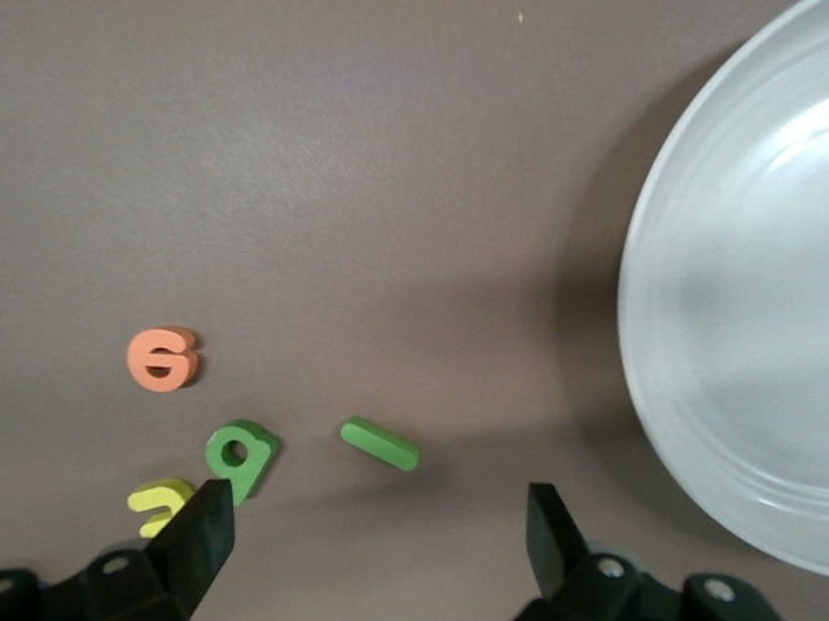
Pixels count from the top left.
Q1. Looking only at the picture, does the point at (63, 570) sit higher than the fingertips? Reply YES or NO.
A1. NO

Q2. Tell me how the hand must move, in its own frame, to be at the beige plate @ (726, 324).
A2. right: 123 millimetres; up: 53 millimetres; forward: 22 millimetres

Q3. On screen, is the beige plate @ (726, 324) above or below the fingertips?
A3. above

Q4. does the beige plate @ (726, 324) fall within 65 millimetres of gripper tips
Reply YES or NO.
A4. NO

